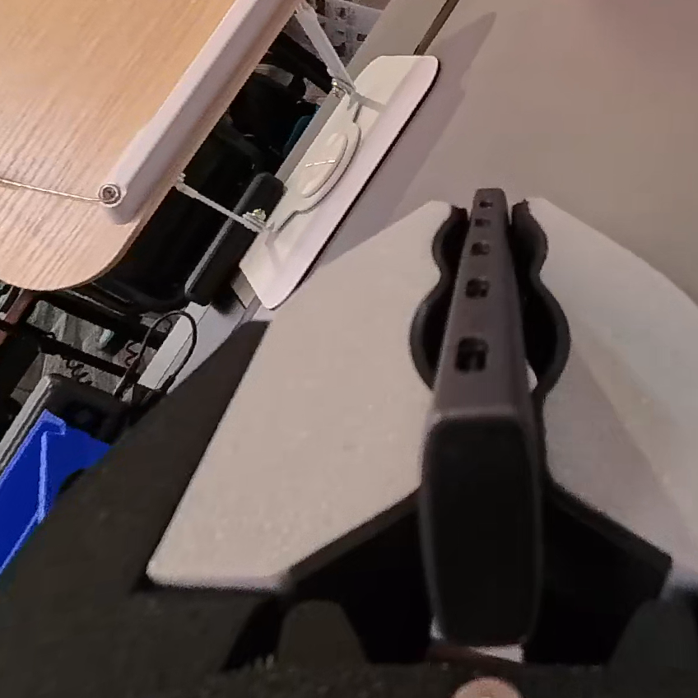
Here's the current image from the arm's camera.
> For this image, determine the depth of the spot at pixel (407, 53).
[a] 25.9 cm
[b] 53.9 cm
b
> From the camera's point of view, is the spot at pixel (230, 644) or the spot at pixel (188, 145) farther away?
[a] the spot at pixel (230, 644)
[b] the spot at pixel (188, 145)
b
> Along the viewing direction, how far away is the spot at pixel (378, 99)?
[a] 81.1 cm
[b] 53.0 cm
b
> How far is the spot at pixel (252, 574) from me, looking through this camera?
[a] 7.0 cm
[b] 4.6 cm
a
